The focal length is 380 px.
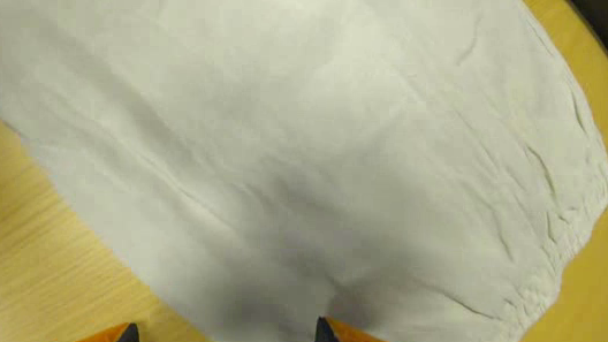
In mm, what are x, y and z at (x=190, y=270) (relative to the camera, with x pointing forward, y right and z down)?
(142, -46, 47)

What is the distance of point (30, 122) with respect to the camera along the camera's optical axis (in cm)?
13.0

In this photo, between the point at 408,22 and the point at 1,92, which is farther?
the point at 408,22

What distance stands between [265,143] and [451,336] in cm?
15.5

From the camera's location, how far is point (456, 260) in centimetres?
18.0

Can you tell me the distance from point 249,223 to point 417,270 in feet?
0.289

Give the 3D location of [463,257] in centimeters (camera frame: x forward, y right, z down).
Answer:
(18.1, 8.8, 5.1)

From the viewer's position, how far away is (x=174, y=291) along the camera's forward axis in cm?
14.0

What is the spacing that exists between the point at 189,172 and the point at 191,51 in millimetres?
65

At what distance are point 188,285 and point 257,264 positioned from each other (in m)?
0.031

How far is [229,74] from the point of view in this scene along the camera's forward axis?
161 mm

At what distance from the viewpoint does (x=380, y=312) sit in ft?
0.539

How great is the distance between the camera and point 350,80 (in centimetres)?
17.9

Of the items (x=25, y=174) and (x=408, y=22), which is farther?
(x=408, y=22)

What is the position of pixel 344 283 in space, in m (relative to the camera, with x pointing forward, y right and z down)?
(0.161, 0.020, 0.058)

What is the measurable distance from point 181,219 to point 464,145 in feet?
0.509

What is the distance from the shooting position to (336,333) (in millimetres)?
135

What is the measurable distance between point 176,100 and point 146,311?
0.347ft

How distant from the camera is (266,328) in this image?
149 millimetres

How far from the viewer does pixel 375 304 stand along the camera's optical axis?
164 millimetres
